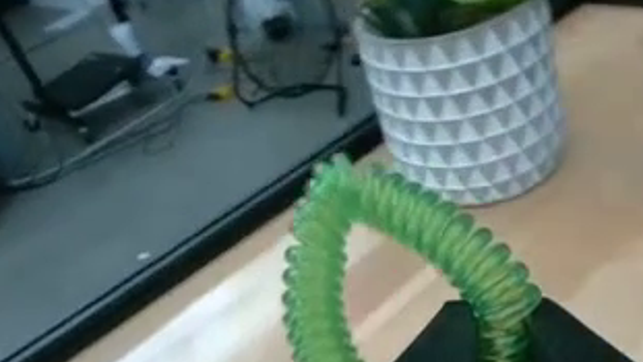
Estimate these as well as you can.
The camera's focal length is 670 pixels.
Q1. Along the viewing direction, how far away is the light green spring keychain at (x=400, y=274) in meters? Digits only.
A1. 0.43

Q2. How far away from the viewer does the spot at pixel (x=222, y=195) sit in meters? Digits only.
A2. 2.37

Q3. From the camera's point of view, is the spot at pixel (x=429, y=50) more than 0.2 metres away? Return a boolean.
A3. True

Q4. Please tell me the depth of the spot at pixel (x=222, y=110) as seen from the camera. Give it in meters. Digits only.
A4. 3.03

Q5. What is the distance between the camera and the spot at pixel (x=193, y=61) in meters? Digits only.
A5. 3.48

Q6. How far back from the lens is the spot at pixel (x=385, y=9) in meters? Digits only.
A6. 0.43

